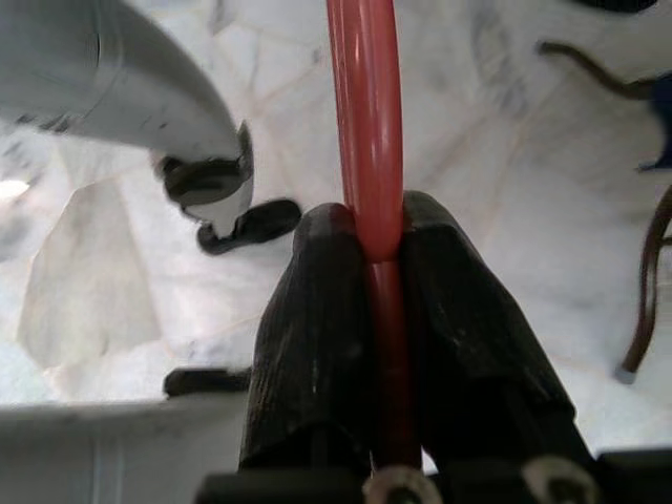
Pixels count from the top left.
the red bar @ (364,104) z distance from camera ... 2.6 in.
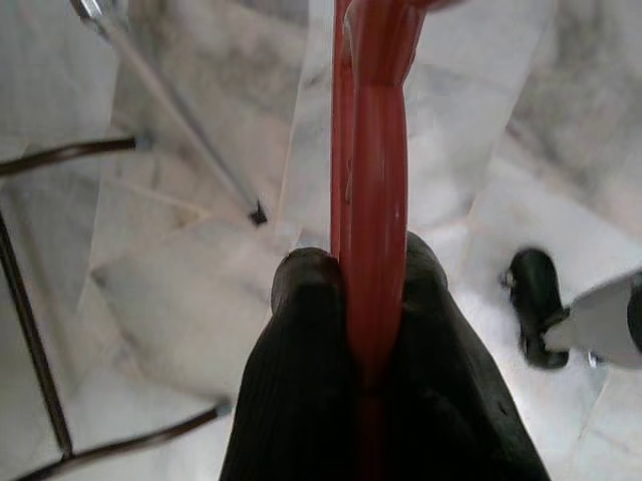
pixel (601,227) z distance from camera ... 25.8 in.
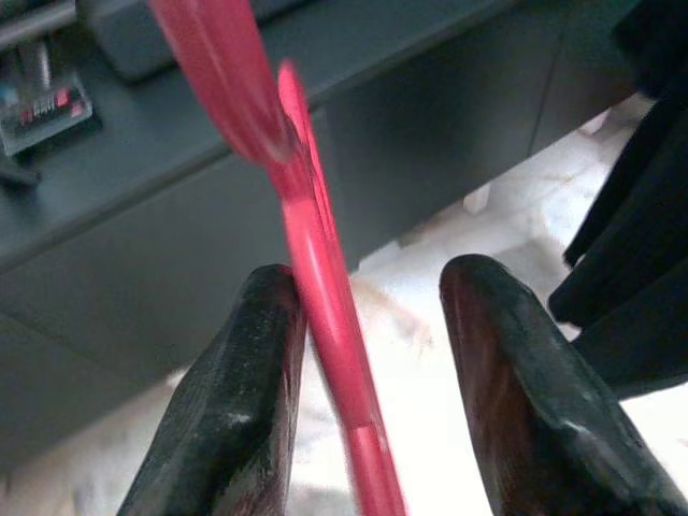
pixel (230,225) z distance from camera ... 19.8 in.
